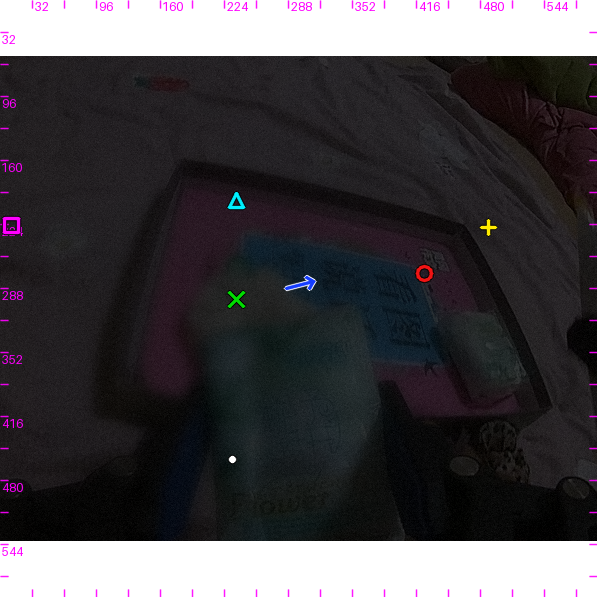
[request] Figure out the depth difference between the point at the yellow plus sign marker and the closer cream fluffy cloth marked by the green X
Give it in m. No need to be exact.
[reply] The point at the yellow plus sign marker sits 0.21 m further back.
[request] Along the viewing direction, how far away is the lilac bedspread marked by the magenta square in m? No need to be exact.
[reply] 0.24 m from the camera.
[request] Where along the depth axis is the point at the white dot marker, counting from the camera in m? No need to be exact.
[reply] That's 0.10 m.
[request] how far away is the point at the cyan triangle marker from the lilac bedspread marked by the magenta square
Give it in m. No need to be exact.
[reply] Close to 0.20 m.
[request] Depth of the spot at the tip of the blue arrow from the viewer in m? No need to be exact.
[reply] It's about 0.31 m away.
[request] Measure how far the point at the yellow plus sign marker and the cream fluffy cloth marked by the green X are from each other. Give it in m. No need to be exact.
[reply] That's roughly 0.35 m.
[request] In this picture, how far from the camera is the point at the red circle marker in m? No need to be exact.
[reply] It's 0.37 m away.
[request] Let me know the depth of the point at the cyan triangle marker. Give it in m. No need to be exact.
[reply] 0.35 m.
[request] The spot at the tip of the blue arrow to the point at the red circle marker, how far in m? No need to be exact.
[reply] 0.12 m or so.
